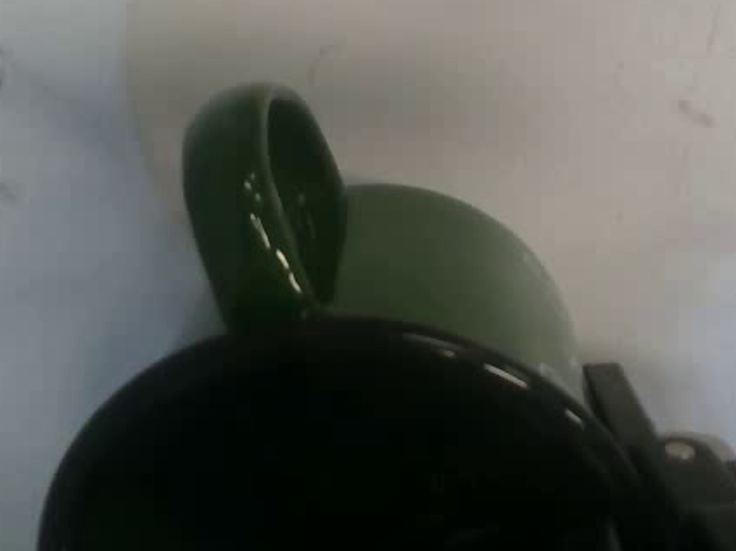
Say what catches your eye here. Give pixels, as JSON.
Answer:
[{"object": "green mug", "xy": [439, 261]}]

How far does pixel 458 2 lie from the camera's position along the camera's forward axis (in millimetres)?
213

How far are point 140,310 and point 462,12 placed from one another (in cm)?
9.7

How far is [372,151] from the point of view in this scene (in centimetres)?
22.2

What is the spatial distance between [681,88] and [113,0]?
0.395ft

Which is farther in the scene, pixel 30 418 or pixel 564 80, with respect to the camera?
pixel 30 418

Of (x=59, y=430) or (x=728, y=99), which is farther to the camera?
(x=59, y=430)

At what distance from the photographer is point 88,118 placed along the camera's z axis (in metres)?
0.230

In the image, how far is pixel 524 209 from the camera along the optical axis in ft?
0.730

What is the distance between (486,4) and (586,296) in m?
0.066

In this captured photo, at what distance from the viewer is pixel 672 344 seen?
0.227 meters

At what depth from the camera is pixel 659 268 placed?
223 millimetres

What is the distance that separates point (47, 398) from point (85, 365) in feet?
0.041

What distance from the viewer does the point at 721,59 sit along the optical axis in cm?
21.0

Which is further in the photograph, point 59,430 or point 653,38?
point 59,430

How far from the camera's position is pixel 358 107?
22.0 cm

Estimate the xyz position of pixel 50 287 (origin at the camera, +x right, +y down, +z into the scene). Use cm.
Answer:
(-7.2, 0.3, 23.9)

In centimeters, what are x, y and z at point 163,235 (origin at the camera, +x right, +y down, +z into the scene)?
(-4.5, -0.9, 23.3)
